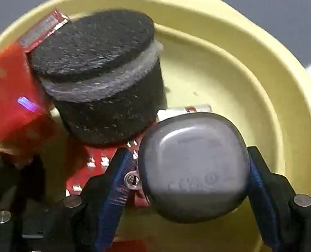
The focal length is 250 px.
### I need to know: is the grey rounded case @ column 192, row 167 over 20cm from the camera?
No.

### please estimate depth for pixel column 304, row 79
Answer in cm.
11.7cm.

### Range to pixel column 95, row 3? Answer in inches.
6.5in.

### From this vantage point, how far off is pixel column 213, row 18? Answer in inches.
5.6in.

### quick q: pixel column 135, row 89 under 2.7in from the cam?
No.

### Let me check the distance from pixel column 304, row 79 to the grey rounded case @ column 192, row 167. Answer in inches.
3.2in.

